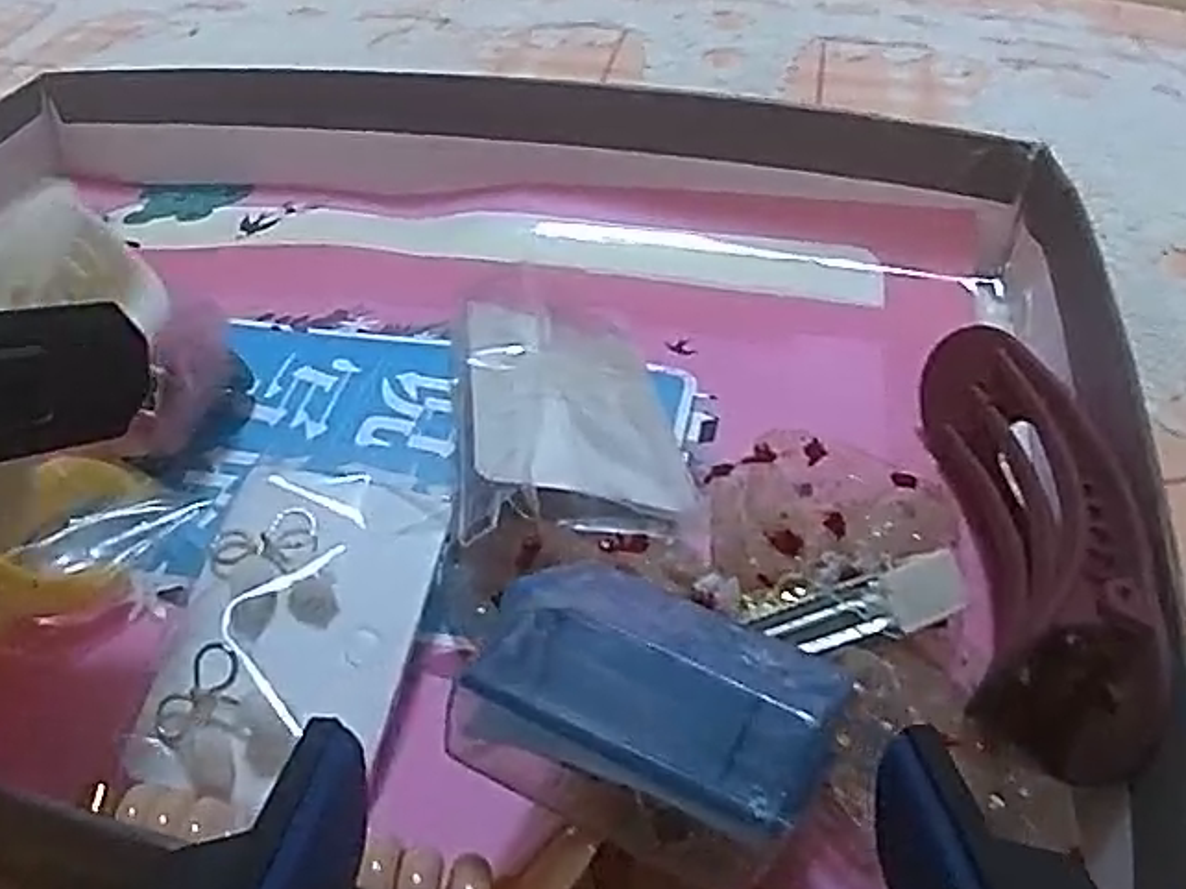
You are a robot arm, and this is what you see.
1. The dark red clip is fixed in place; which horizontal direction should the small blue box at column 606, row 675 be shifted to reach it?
right
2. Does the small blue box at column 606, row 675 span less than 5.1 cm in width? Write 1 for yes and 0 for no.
1
